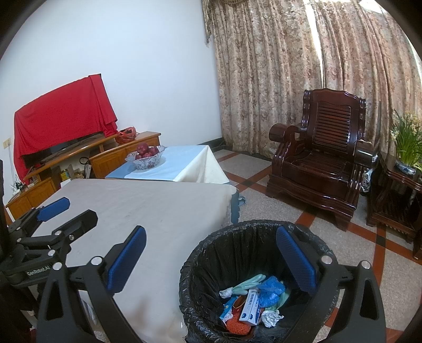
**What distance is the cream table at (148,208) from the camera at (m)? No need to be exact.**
Depth: 0.57 meters.

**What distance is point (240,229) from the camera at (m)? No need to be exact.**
Depth: 0.40 meters.

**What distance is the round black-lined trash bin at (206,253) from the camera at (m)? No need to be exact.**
Depth: 0.36 meters.

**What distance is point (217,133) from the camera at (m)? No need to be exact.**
Depth: 2.80 meters.

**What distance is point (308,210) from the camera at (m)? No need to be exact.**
Depth: 1.14 meters.

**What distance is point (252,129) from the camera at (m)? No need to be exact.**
Depth: 2.21 meters.

